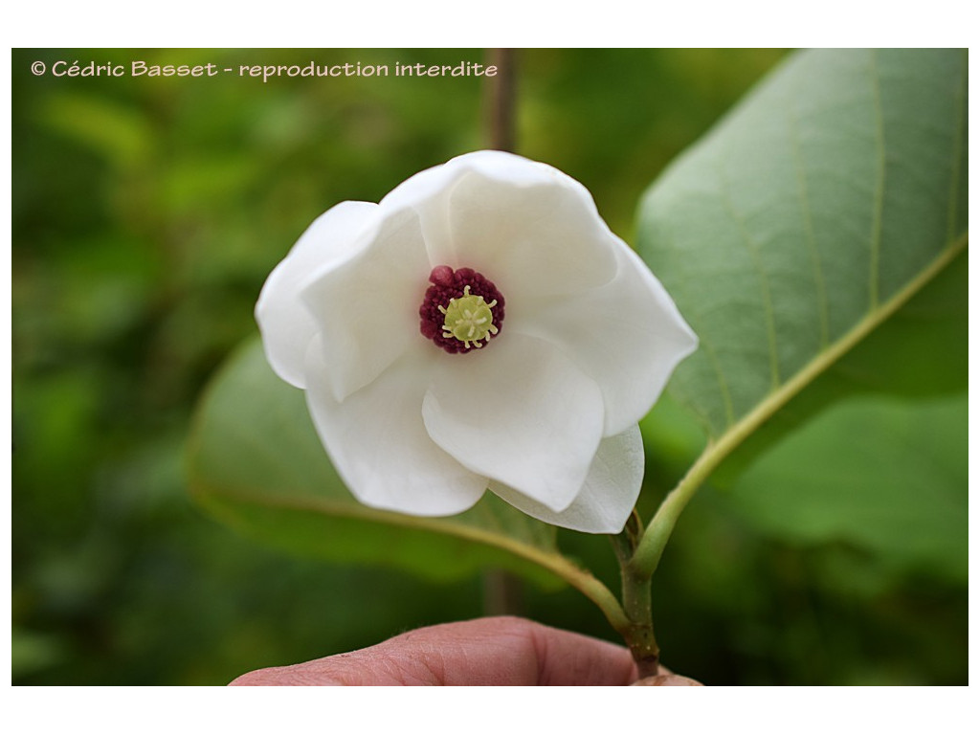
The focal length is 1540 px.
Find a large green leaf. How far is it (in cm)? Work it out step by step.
Location: (817, 244)
Opposite edges: (705, 474), (905, 50)
Size in pixels = √((905 − 705)² + (474 − 50)²) = 469 px
True size ≈ 12.2 cm
Depth = focal length × true size ÷ size in pixels = 1540 × 12.2 ÷ 469 = 40.1 cm
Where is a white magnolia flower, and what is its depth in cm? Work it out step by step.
Location: (467, 355)
Opposite edges: (276, 269), (648, 410)
Size in pixels = √((648 − 276)² + (410 − 269)²) = 398 px
True size ≈ 8.5 cm
Depth = focal length × true size ÷ size in pixels = 1540 × 8.5 ÷ 398 = 32.9 cm
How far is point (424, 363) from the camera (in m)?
0.34
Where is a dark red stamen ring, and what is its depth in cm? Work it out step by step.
Location: (451, 291)
Opposite edges: (426, 336), (481, 274)
Size in pixels = √((481 − 426)² + (336 − 274)²) = 83 px
True size ≈ 1.8 cm
Depth = focal length × true size ÷ size in pixels = 1540 × 1.8 ÷ 83 = 33.4 cm
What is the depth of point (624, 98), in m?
0.59
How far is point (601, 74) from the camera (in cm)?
58.2
